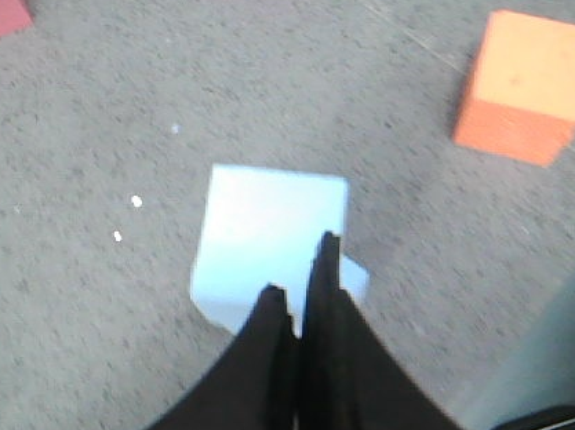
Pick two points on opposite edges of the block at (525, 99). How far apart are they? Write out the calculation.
Real span ≈ 8.3 cm
Edge pixels: (510, 157), (547, 20)
Span in pixels = √((547 − 510)² + (157 − 20)²) = 142 px
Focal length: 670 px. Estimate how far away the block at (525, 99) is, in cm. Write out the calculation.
Distance from the camera = focal length × real span / span in pixels = 670 × 8.3 / 142 = 39.2 cm
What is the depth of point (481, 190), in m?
0.413
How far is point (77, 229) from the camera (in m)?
0.412
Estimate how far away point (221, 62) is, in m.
0.455
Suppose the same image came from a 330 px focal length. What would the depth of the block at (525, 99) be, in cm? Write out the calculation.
Distance from the camera = focal length × real span / span in pixels = 330 × 8.3 / 142 = 19.3 cm
